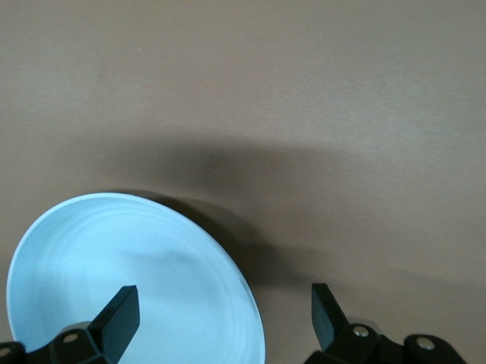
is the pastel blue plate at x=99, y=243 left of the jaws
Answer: Yes
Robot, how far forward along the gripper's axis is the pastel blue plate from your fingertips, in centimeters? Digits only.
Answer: 6.2
